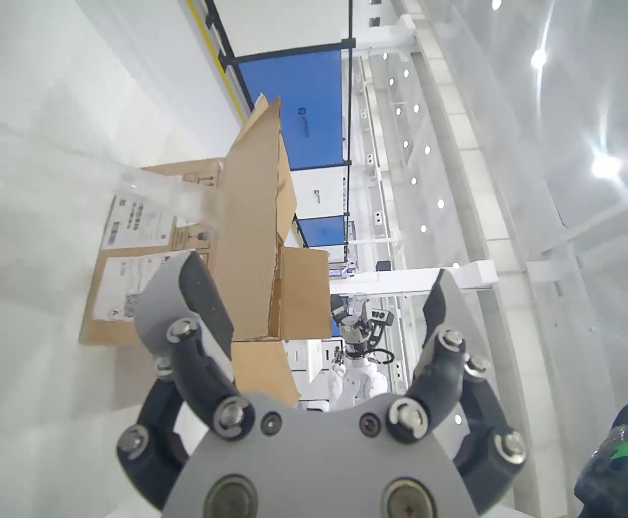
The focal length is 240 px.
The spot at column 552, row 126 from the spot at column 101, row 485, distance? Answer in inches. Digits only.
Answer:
217.1
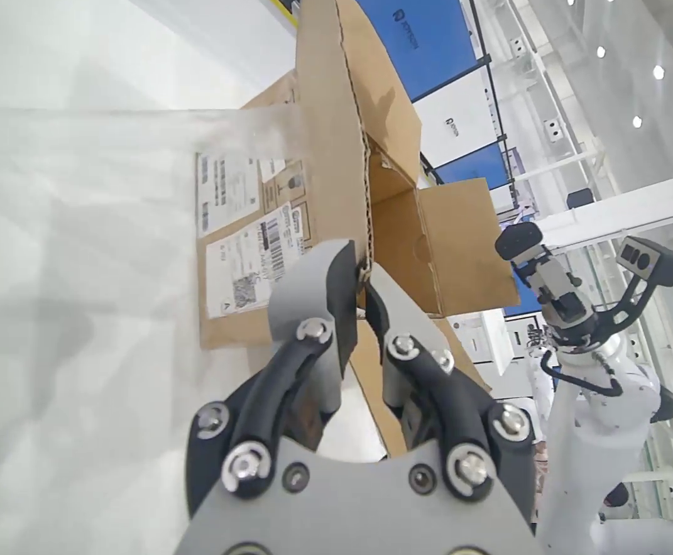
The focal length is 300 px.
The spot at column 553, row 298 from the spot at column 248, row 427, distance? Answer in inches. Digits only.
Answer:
14.2
